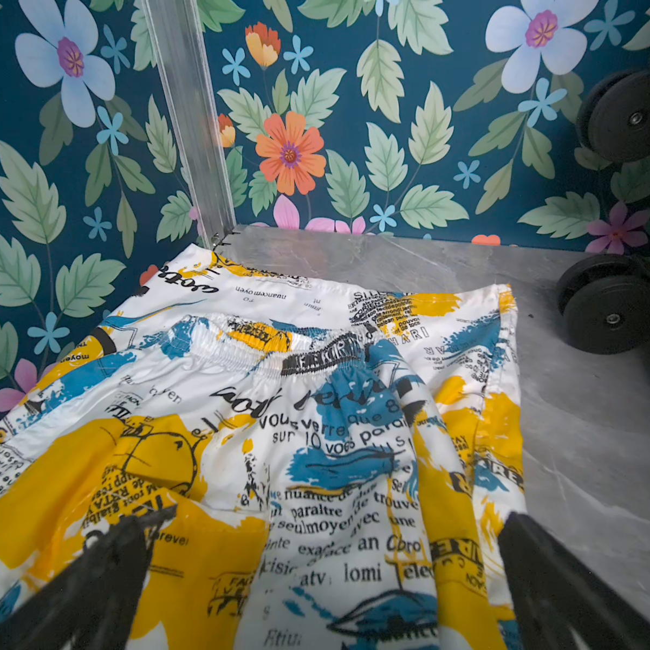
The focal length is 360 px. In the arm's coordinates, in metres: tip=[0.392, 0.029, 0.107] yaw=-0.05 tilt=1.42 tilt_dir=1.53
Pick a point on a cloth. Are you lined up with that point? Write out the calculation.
Cloth: pixel (268, 483)
Where the gripper would land, going straight down: (330, 626)
Offset right in the image ≈ -0.031 m
Offset up in the image ≈ 0.064 m
Image right, in the arm's axes = (cos(yaw), sin(yaw)) = (cos(-0.05), sin(-0.05)) = (0.999, -0.050)
Image up, in the arm's axes = (-sin(yaw), cos(yaw)) = (0.050, 0.999)
Move = offset right * image right + offset up * image up = -0.031 * (0.999, -0.050) + 0.064 * (0.050, 0.999) = (-0.028, 0.065) m
New position = tip + move = (0.392, 0.029) + (-0.028, 0.065) = (0.364, 0.094) m
Length of the move = sqrt((-0.028)^2 + 0.065^2) = 0.071 m
Lined up (within 0.02 m)? 0.071 >= 0.02, so no
